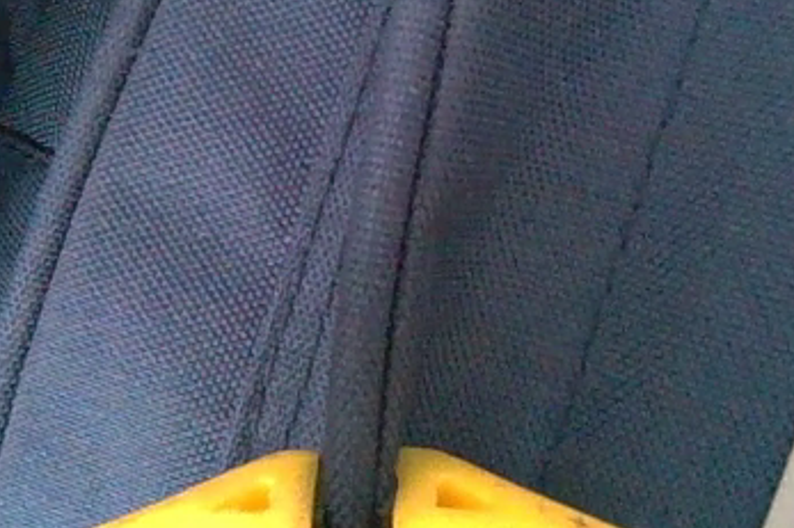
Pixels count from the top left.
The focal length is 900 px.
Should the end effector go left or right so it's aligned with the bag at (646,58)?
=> Right.
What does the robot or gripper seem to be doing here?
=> It seems to be reaching toward or gripping a raised, piped seam on a dark fabric item.
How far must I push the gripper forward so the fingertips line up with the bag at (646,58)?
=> 25 millimetres.
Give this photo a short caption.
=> Yellow gripper fingers at a dark fabric seam
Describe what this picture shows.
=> A close-up of dark blue-grey woven fabric with stitched seams and raised piping, with two yellow gripper fingers at the bottom edge on either side of one piped seam.
